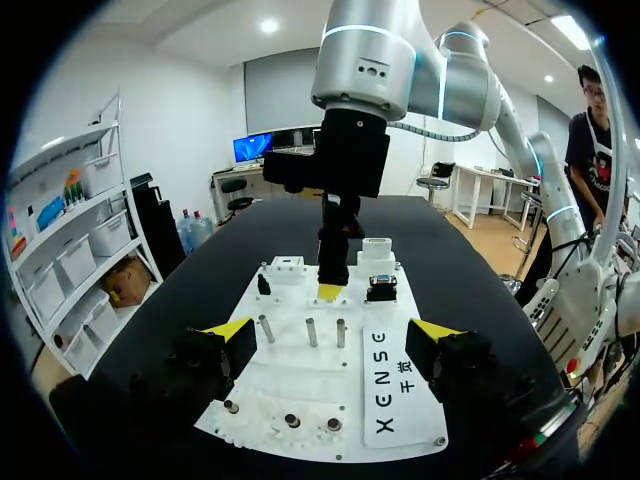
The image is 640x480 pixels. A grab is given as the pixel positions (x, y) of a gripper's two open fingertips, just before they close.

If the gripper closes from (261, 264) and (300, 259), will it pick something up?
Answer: No

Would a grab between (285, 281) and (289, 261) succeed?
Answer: Yes

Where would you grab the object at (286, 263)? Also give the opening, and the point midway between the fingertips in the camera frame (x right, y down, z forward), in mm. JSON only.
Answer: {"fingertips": [[266, 272], [308, 269]], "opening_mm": 74, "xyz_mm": [-73, 45, 352]}

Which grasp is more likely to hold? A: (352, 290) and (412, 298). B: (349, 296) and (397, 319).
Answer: A

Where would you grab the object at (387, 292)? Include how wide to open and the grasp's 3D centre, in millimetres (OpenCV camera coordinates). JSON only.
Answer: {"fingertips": [[359, 294], [403, 299]], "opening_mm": 58, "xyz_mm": [68, 69, 266]}

